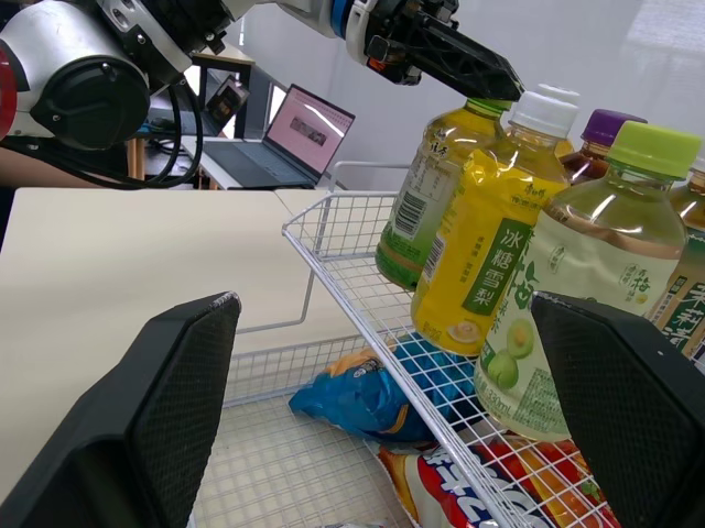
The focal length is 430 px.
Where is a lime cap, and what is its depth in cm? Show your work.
Position in the image: (662, 151)
Endpoints: (647, 169), (661, 128)
Size in pixels = √((661 − 647)² + (169 − 128)²) = 43 px
Real size ≈ 1.6 cm
Depth = focal length × real size ÷ size in pixels = 430 × 1.6 ÷ 43 = 16.0 cm
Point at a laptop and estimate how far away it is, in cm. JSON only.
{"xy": [310, 127], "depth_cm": 124.3}
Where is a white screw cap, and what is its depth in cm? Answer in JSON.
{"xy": [556, 92], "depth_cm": 22.8}
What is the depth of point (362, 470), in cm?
33.1
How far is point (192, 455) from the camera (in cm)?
7.3
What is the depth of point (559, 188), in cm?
20.9
